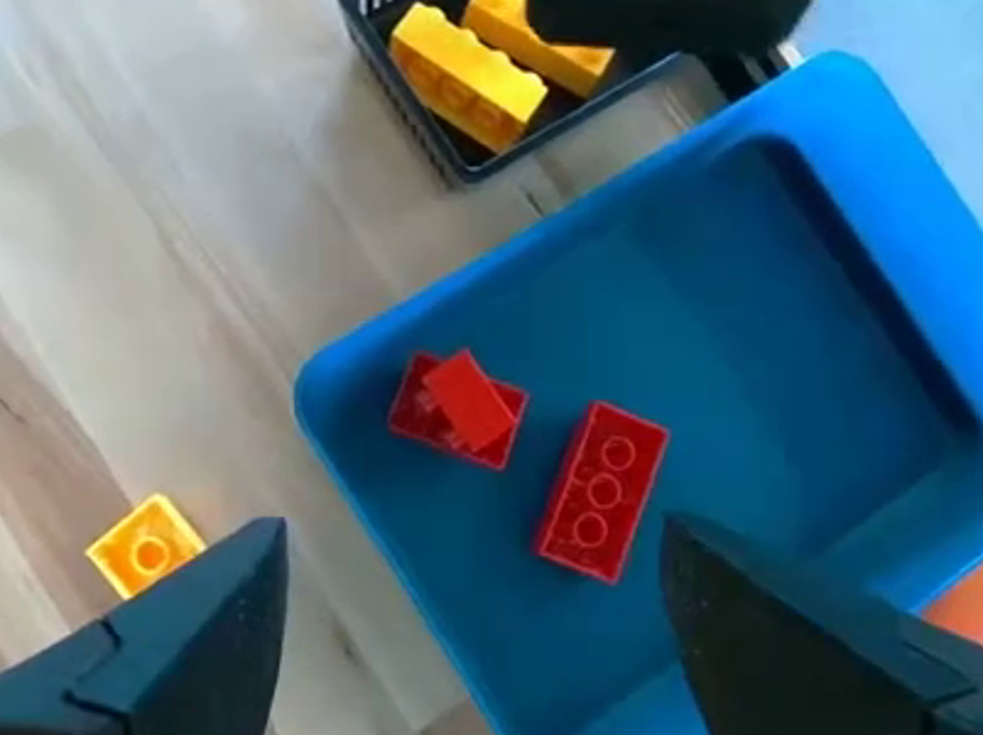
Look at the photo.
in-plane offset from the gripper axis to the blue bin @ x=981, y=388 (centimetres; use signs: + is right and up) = (24, -5)
